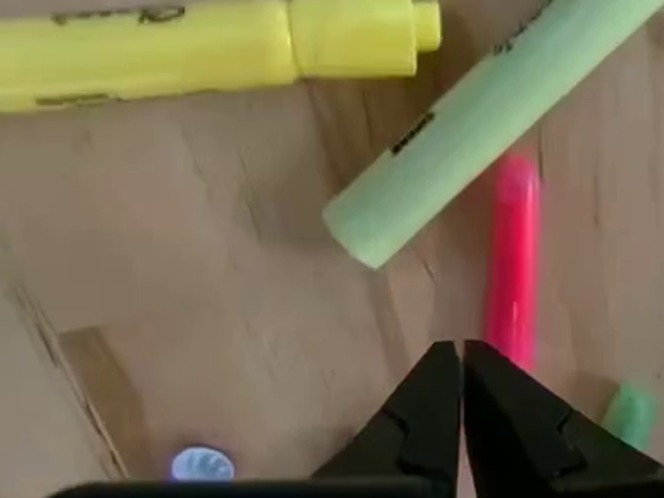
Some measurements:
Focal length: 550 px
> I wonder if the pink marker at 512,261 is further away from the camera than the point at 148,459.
Nope.
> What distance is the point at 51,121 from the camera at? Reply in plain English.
The depth is 13.3 cm.
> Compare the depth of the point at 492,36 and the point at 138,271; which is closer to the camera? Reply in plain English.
Closer: the point at 492,36
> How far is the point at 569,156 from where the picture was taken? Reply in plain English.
Close to 12.3 cm.
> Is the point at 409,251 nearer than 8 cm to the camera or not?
Nope.
